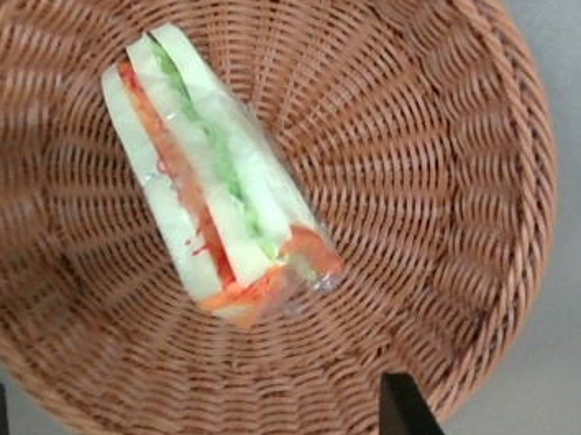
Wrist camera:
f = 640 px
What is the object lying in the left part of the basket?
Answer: It is a sandwich in clear wrapping.
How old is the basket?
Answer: Can't tell from the photo.
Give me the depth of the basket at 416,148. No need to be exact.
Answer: Approx. 33 centimeters
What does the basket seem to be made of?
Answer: Woven wicker or a similar material.
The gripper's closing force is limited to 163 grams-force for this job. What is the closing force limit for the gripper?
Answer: 163 grams-force.
